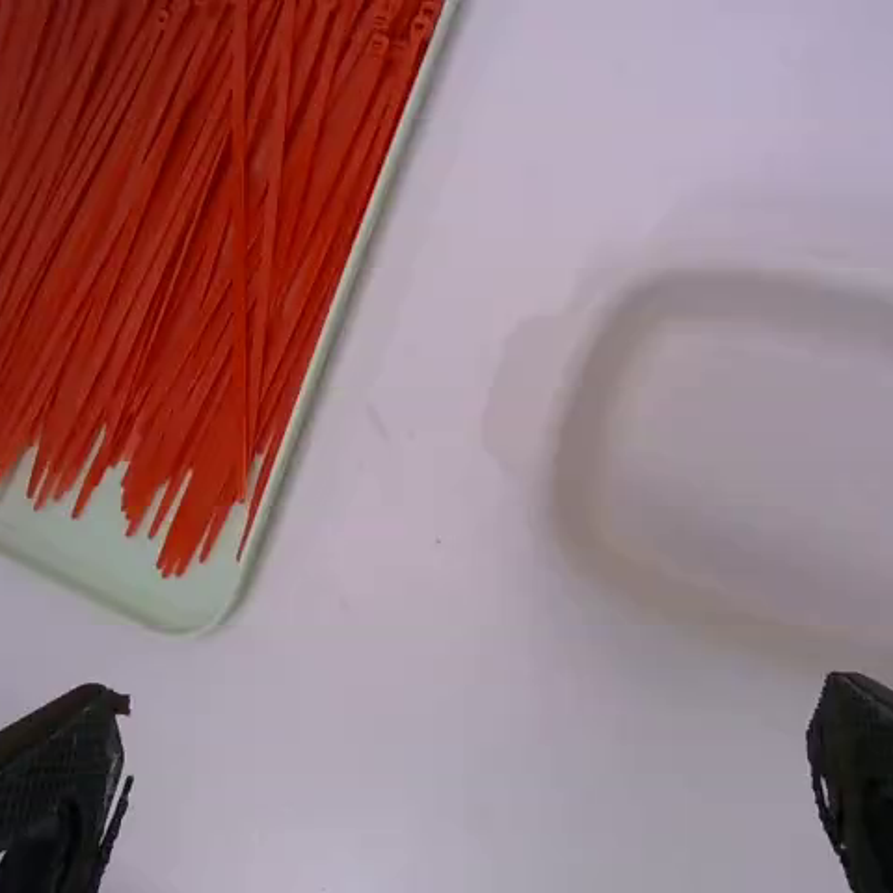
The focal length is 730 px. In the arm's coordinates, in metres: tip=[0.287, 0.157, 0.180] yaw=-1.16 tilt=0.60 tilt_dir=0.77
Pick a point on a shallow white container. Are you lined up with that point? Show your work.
Shallow white container: pixel (817, 447)
Spot straight below the gripper: (594, 592)
Offset right in the image ≈ 0.088 m
Offset up in the image ≈ 0.057 m
Image right, in the arm's axes = (cos(yaw), sin(yaw)) = (cos(-1.16), sin(-1.16)) = (0.399, -0.917)
Image up, in the arm's axes = (-sin(yaw), cos(yaw)) = (0.917, 0.399)
Move = offset right × image right + offset up × image up = 0.088 × (0.399, -0.917) + 0.057 × (0.917, 0.399) = (0.087, -0.058) m
Goal = tip + move = (0.287, 0.157) + (0.087, -0.058) = (0.374, 0.099) m
Length of the move = √(0.087² + (-0.058)²) = 0.105 m
Lined up (within 0.02 m)? 0.105 ≥ 0.02, so no
